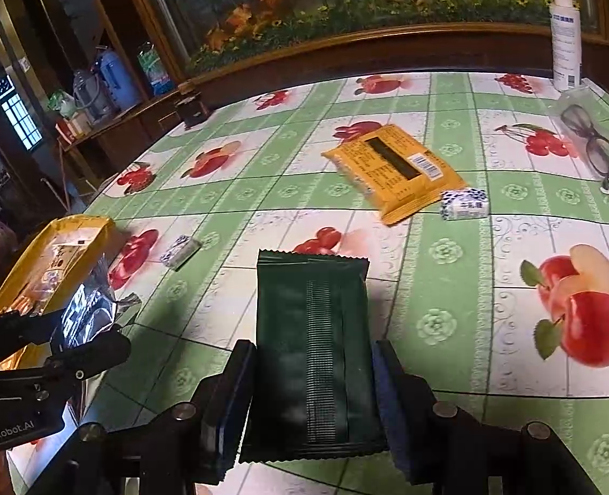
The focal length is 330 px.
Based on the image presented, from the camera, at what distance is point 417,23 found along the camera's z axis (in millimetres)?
910

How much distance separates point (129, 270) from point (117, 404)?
0.503ft

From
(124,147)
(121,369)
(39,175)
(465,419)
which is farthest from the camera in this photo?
(39,175)

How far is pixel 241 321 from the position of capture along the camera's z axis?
21.3 centimetres

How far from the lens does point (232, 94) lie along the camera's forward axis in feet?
4.26

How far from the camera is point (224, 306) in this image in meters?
0.23

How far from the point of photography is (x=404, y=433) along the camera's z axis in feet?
0.22

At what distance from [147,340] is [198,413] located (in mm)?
187

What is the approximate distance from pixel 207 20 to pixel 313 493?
5.133 ft

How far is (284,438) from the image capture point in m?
0.10

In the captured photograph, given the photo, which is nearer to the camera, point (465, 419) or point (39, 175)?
point (465, 419)

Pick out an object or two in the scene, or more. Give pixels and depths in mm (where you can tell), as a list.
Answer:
- fruit-patterned tablecloth (464, 302): 174 mm
- dark green snack packet (311, 350): 117 mm
- orange snack pack (397, 171): 246 mm
- white spray bottle (565, 39)

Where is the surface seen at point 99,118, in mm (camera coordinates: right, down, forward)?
(-1116, -717, 1446)

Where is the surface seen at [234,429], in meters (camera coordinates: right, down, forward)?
(-0.018, 0.047, 0.074)

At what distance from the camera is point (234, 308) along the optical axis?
0.738ft

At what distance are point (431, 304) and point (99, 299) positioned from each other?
19.6 centimetres

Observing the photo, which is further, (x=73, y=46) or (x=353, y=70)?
(x=73, y=46)

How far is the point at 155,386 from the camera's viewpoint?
0.20 metres
